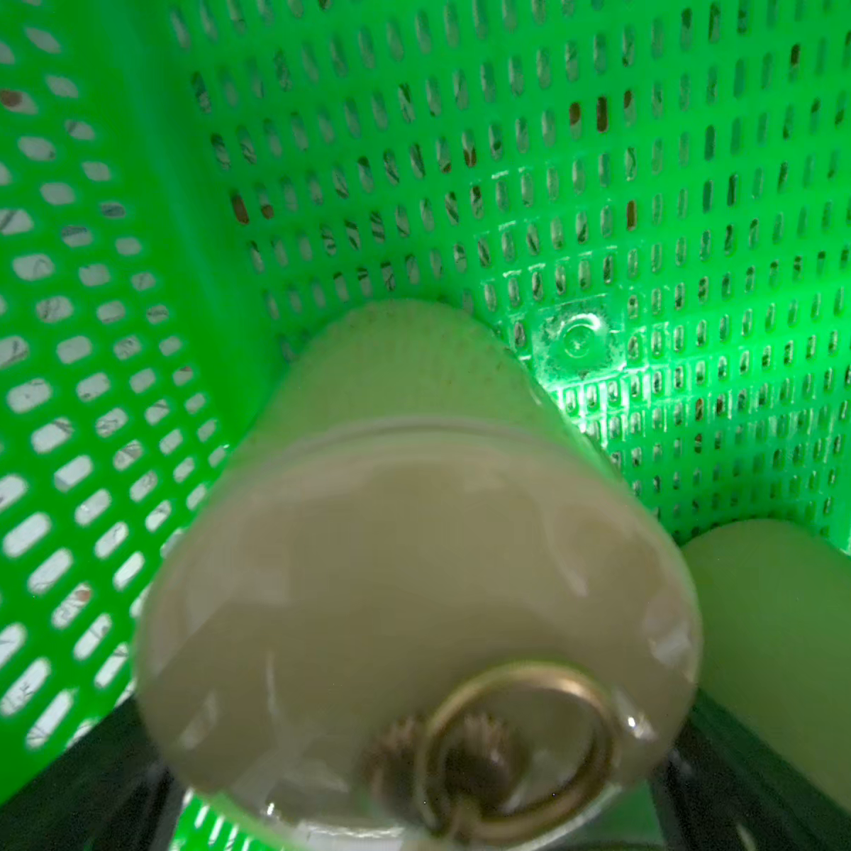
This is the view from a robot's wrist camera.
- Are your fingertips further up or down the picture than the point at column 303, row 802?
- Up.
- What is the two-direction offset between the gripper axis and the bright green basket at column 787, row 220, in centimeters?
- 9.3 cm right, then 7.6 cm up.
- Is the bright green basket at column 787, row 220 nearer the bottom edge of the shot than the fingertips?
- No.
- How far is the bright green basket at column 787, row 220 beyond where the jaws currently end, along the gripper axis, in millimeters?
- 71 mm.
